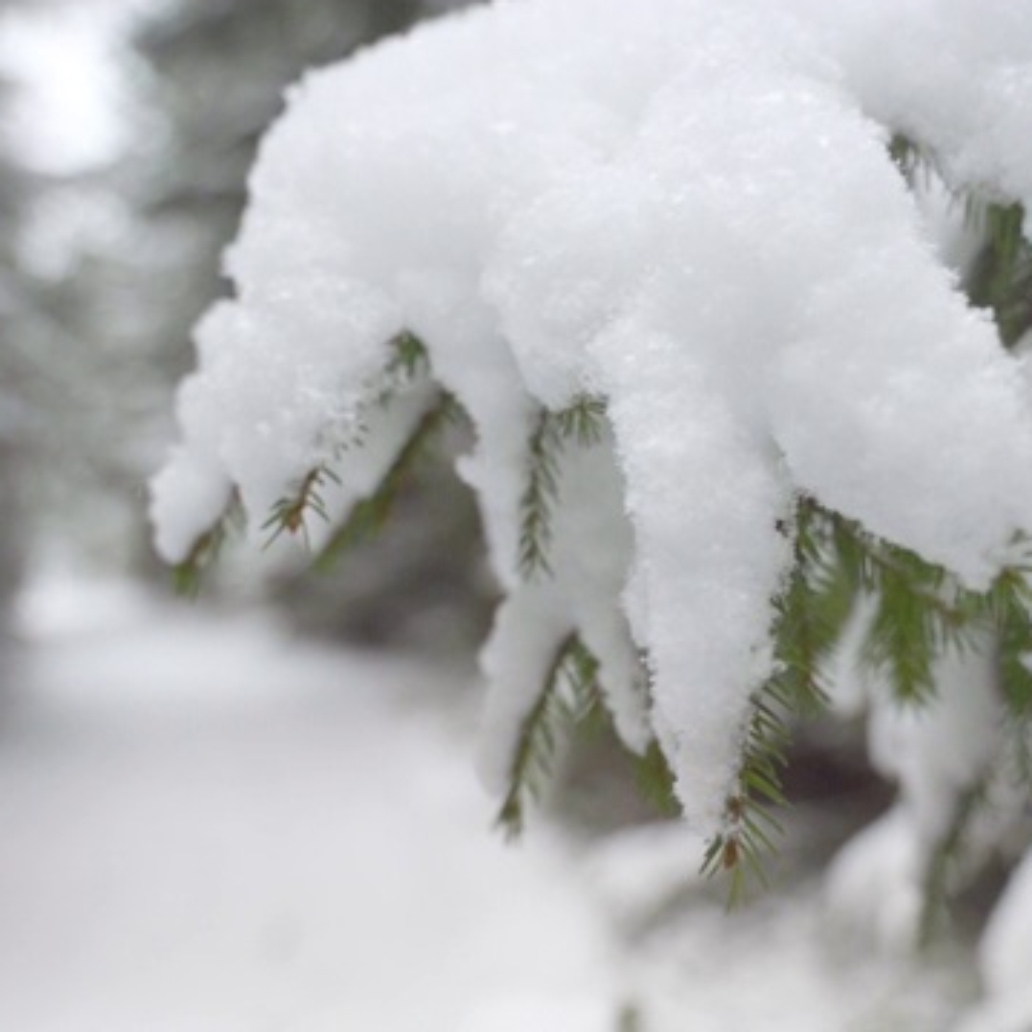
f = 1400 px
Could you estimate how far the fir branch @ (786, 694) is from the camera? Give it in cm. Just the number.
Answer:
29.3
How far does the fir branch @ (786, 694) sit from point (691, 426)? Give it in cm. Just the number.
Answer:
6.2
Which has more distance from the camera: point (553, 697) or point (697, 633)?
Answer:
point (553, 697)
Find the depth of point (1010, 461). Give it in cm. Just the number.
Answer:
25.2
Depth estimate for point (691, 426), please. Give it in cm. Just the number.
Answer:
27.1
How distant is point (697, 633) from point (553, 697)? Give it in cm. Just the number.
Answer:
12.4
